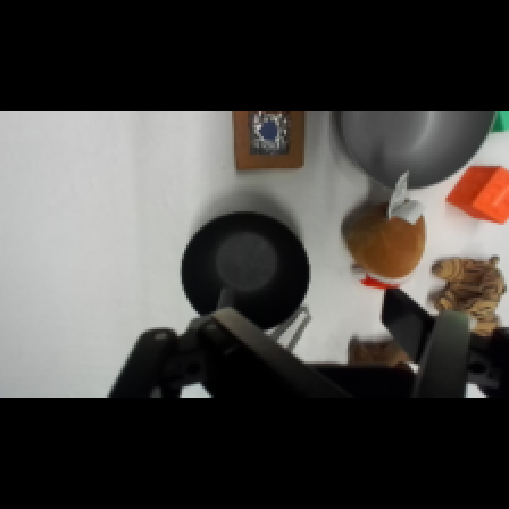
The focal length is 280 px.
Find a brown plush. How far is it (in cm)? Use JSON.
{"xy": [385, 248], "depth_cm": 34.2}
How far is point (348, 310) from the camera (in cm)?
45.5
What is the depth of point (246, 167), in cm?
36.9
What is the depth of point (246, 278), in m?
0.436
